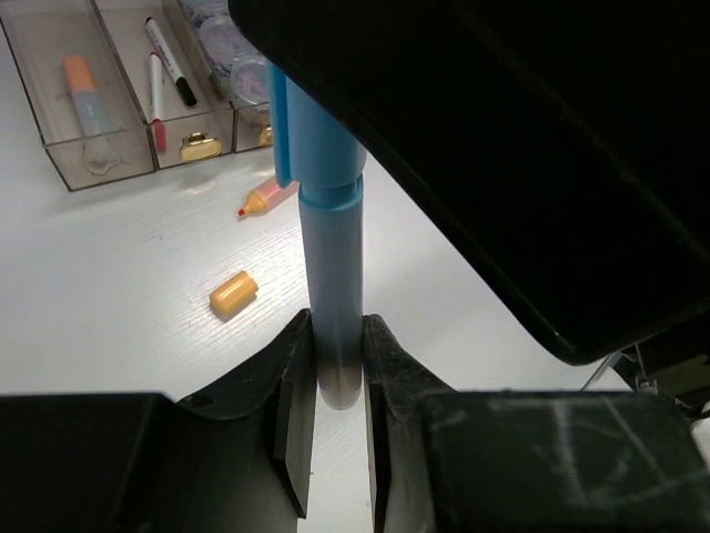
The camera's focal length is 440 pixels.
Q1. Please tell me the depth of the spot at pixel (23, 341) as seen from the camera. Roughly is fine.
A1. ~33 cm

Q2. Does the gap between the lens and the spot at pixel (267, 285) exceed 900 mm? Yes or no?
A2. no

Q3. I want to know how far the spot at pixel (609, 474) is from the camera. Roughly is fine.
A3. ~3 cm

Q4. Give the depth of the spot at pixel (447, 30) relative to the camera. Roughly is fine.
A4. ~6 cm

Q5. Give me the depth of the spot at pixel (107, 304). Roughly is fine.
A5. ~36 cm

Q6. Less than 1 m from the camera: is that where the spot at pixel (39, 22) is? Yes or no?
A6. yes

